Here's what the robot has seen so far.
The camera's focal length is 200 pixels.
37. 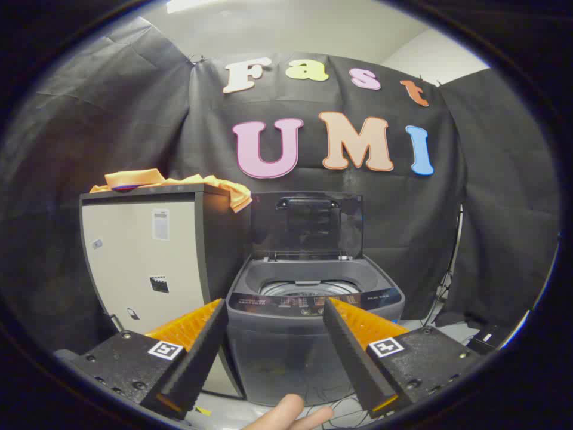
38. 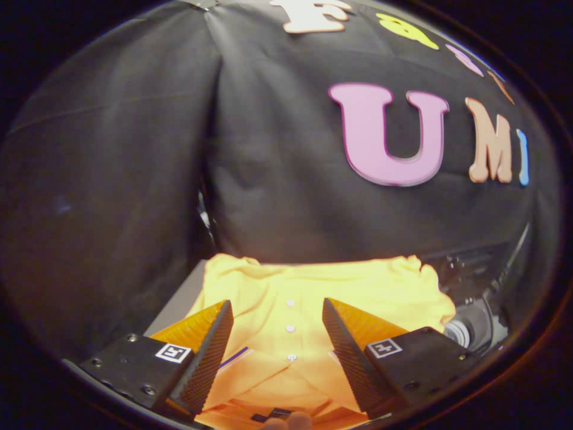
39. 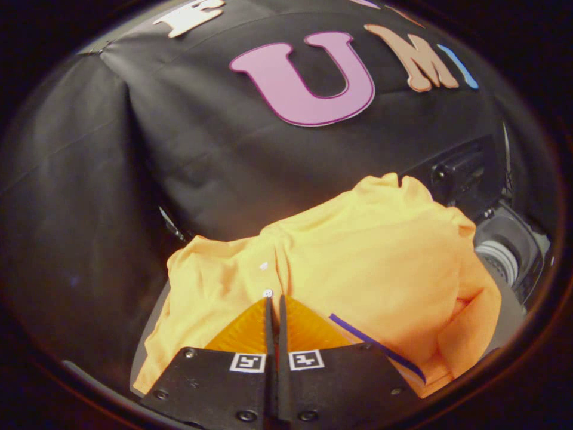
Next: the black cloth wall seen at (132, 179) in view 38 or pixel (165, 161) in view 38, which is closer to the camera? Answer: Of the black cloth wall seen at (132, 179) in view 38 and pixel (165, 161) in view 38, the camera is closer to the black cloth wall seen at (132, 179) in view 38.
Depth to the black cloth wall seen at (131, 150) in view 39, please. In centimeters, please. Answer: Relative to the camera, the black cloth wall seen at (131, 150) in view 39 sits at a depth of 33 cm.
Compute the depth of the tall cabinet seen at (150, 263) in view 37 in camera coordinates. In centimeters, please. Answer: The depth of the tall cabinet seen at (150, 263) in view 37 is 29 cm.
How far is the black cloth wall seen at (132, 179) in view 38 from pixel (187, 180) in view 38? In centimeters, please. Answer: The Euclidean distance from the black cloth wall seen at (132, 179) in view 38 to pixel (187, 180) in view 38 measures 14 cm.
